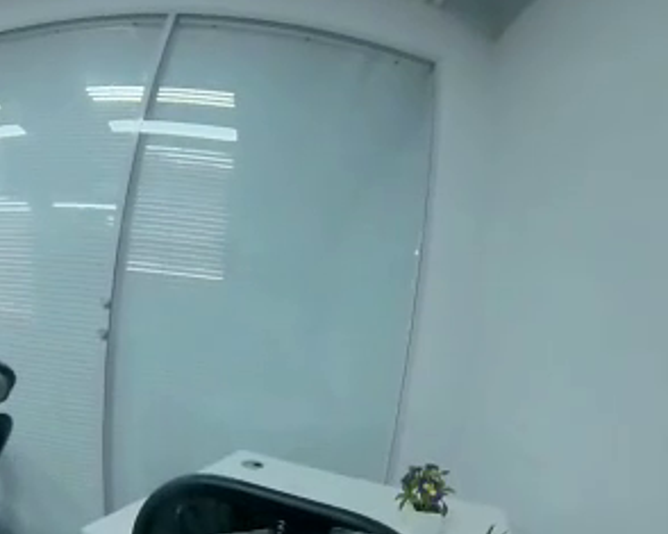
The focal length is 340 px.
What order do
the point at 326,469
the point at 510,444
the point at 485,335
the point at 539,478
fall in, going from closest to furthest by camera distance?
the point at 539,478, the point at 510,444, the point at 326,469, the point at 485,335

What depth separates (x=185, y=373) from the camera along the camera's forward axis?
107.5cm

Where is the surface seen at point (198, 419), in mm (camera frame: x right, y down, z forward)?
(-476, 518, 1056)

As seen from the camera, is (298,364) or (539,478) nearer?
(539,478)

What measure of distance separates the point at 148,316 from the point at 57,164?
0.706 metres

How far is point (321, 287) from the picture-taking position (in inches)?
48.26

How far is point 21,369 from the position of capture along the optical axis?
0.935m

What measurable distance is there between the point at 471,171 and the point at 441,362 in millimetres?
792

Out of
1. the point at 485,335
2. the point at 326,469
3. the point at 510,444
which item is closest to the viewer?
the point at 510,444

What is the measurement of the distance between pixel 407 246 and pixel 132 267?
1003 millimetres

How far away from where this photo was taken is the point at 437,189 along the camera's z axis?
137.7cm

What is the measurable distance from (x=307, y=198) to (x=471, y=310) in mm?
754

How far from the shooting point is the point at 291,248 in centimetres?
122.7

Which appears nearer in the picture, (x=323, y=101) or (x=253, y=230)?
(x=253, y=230)

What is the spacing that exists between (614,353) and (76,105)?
1951 mm

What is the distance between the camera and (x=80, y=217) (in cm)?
108.7

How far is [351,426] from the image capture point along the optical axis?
3.815 ft

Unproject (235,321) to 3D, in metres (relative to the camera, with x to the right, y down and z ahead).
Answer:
(-0.341, 0.180, 1.142)

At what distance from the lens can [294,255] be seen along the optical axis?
122.5cm

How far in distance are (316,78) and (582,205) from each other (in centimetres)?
105.7

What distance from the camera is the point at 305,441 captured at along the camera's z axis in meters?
1.118

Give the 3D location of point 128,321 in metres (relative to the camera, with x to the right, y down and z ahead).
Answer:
(-0.714, 0.161, 1.066)

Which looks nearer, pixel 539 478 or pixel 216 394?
pixel 539 478
